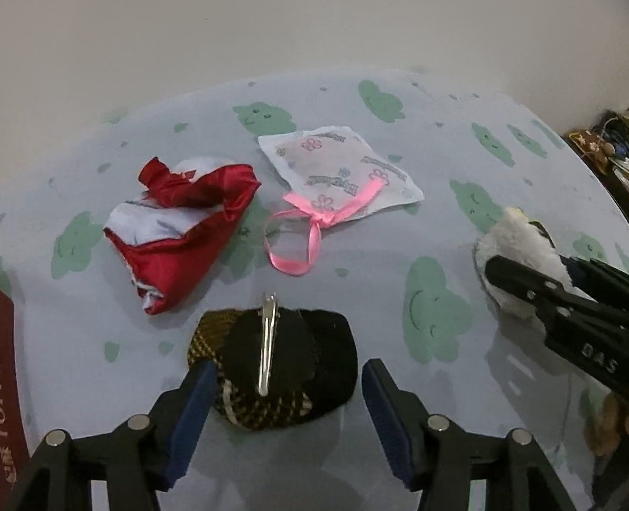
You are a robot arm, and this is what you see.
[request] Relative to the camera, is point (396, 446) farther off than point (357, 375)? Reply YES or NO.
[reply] NO
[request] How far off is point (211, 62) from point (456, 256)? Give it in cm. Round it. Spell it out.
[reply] twenty-eight centimetres
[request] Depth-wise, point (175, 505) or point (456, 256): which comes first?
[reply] point (175, 505)
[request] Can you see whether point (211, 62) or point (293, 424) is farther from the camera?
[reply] point (211, 62)
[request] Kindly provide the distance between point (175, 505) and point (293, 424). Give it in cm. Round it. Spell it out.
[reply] seven centimetres
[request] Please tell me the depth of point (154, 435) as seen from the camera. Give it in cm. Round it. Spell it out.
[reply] six centimetres
